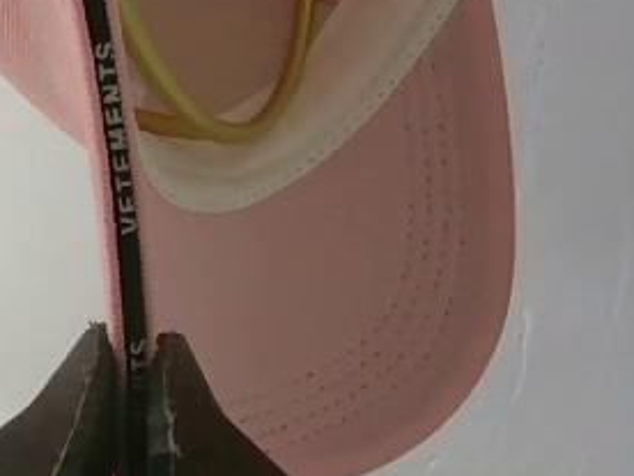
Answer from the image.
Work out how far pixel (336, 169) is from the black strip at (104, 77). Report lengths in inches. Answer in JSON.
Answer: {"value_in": 4.8}
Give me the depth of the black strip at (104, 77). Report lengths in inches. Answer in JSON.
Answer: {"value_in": 4.7}
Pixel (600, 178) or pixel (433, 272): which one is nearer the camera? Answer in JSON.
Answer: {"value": "pixel (433, 272)"}
